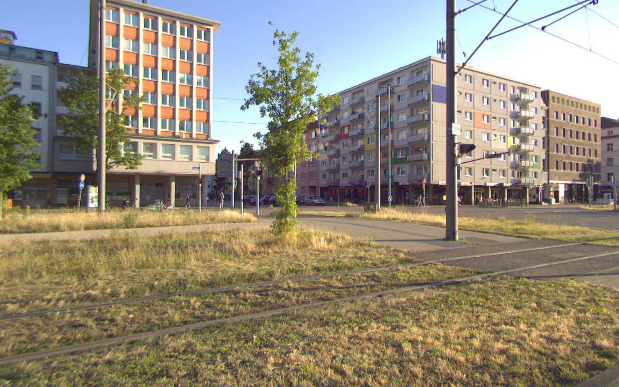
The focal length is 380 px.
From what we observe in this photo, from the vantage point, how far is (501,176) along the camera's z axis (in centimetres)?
6454

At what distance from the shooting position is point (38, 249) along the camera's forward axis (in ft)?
30.9

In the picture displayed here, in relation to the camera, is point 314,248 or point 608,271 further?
point 314,248

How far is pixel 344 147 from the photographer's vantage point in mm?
72751

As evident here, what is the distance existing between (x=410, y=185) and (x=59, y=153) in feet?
158

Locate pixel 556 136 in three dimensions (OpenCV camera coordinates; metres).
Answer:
(47.62, -10.67, 73.65)

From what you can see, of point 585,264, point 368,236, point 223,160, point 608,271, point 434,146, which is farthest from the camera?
point 434,146

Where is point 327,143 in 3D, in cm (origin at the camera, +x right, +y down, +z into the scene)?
(363, -997, 7775)

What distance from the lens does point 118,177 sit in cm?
4771

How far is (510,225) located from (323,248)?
29.6ft

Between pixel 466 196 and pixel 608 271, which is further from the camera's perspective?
pixel 466 196

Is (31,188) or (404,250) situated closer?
(404,250)

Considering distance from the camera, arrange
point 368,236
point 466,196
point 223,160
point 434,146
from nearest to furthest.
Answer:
point 368,236 < point 223,160 < point 434,146 < point 466,196

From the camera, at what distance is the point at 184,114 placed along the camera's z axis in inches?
1804

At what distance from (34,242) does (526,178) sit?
2853 inches

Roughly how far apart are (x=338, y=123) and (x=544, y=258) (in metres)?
67.5

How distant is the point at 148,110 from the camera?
43.6 metres

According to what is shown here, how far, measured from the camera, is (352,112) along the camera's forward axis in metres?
69.0

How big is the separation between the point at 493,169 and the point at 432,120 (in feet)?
52.5

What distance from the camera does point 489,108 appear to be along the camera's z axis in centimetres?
6275

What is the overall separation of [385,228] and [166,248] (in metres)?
7.79

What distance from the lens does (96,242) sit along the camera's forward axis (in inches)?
425

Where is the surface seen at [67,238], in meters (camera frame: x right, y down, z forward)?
(-7.18, 1.27, 11.03)
